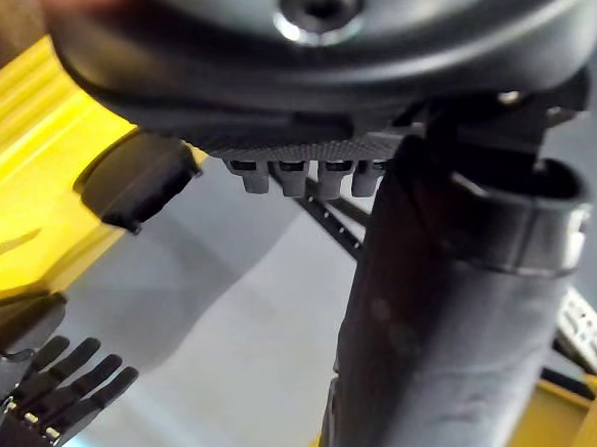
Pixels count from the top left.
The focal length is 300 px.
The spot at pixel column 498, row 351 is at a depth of forty-two millimetres.
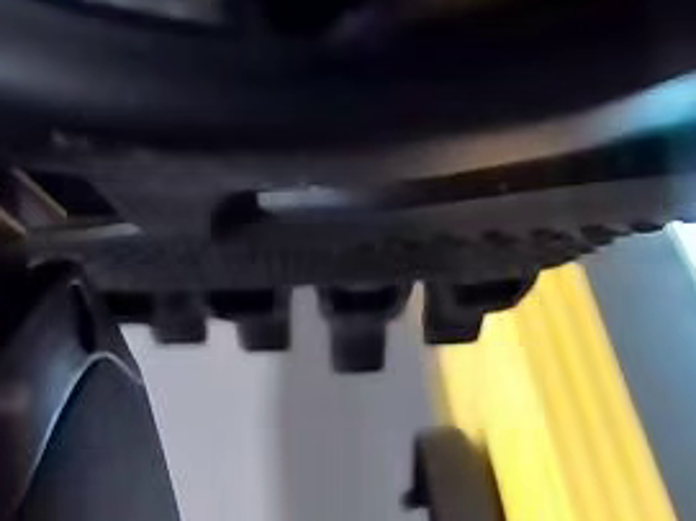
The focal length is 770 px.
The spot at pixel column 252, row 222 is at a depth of seventy-three millimetres.
